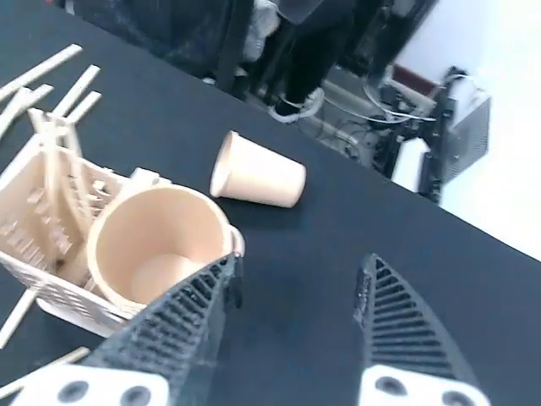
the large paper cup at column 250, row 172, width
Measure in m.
roughly 0.060 m

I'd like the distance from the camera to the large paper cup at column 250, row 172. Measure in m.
0.405 m or so.

